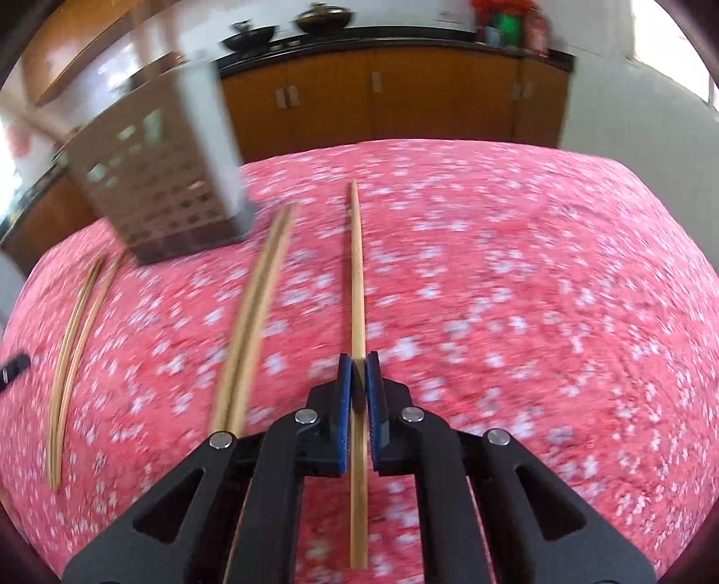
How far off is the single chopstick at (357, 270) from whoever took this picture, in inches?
6.6 inches or so.
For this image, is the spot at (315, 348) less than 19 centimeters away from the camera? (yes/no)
Yes.
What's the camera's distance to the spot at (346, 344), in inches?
Looks like 5.5 inches.
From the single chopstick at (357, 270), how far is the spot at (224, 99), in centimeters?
About 136.2 centimeters, straight-line.
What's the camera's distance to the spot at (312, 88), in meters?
1.006 meters or so.
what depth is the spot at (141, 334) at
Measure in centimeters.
Approximately 15.3 centimeters.
